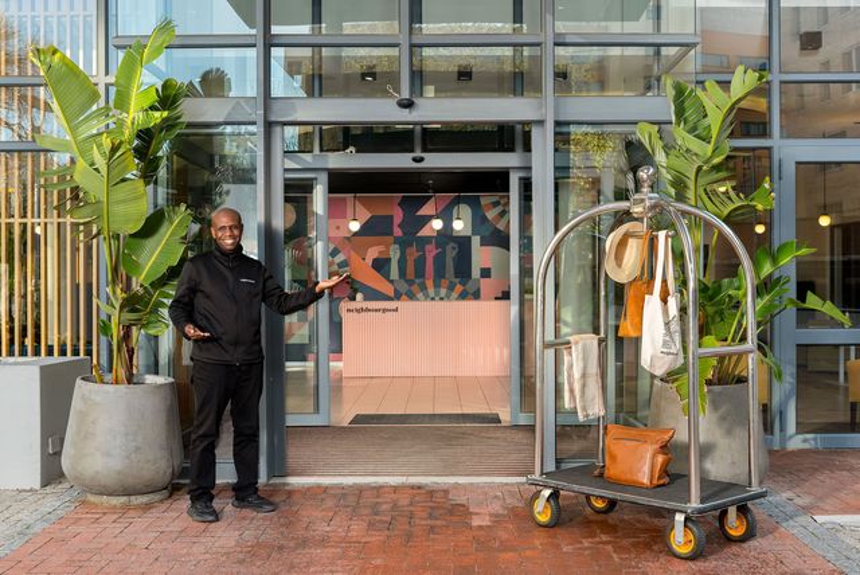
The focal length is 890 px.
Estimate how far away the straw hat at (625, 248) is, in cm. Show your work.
Endpoints: (626, 222), (623, 284)
True size ≈ 32.1 cm
Size in pixels = √((626 - 623)² + (284 - 222)²) = 62 px
Distance = focal length · true size / size in pixels = 890 · 32.1 / 62 = 460.8 cm
